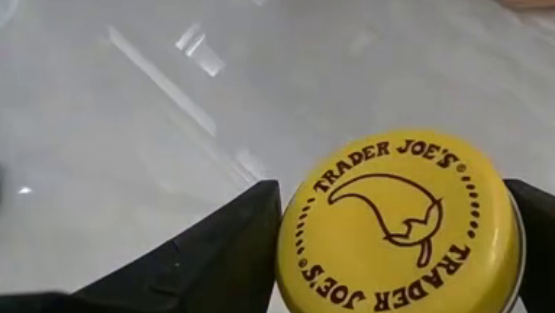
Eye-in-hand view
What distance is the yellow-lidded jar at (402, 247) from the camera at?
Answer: 82 millimetres
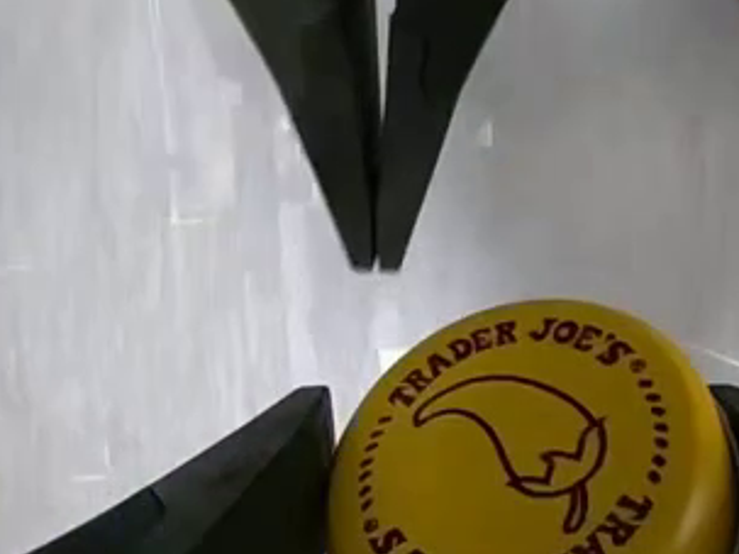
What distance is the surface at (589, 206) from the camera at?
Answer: 221 millimetres
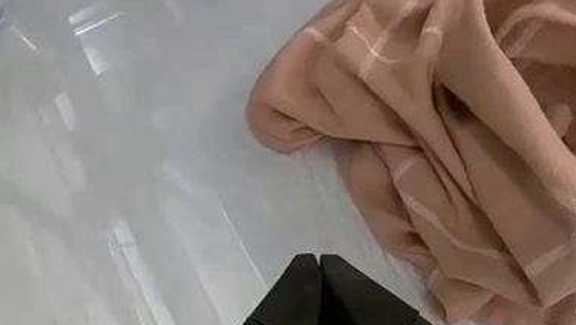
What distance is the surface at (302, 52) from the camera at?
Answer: 369 millimetres
